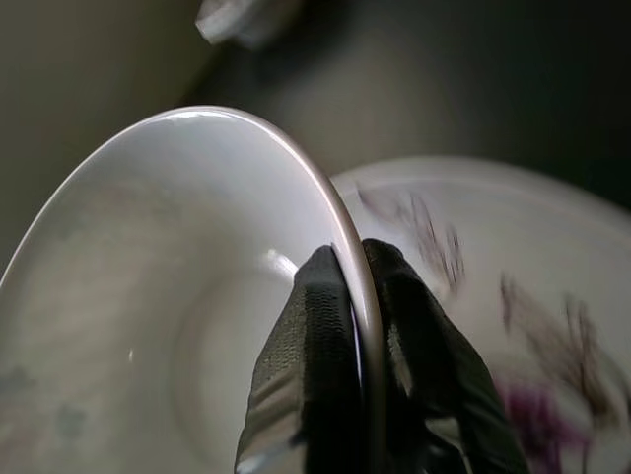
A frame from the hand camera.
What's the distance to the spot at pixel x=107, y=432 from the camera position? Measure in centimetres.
14.8 centimetres.
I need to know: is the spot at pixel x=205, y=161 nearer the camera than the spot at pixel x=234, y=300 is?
Yes.
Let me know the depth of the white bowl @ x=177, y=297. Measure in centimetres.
15.9 centimetres.
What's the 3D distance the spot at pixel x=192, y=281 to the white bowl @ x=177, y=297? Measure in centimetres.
0.9 centimetres.
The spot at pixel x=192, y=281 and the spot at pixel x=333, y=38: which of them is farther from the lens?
The spot at pixel x=333, y=38.
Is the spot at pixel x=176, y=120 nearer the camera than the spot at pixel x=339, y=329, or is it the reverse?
The spot at pixel x=339, y=329.
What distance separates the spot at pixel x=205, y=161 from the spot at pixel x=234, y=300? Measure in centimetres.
5.3 centimetres.
